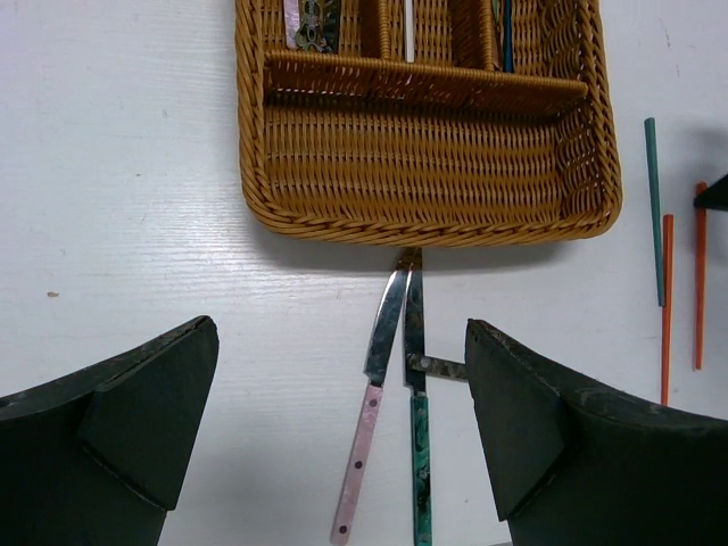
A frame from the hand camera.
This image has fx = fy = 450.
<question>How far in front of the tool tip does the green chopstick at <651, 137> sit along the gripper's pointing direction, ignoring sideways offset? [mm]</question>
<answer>307 mm.</answer>
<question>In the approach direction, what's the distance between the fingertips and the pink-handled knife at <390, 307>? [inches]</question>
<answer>About 4.9 in.</answer>
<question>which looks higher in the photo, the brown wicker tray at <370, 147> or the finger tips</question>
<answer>In the photo, the brown wicker tray at <370, 147> appears higher than the finger tips.</answer>
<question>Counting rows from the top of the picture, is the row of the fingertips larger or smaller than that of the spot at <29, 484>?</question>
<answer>The row number is smaller for the fingertips.</answer>
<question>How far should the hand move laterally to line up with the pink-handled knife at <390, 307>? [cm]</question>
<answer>Just about 3.2 cm right.</answer>
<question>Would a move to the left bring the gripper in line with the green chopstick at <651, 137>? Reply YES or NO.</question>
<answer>NO</answer>
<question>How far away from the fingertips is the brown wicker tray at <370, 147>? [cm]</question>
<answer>approx 24.9 cm</answer>
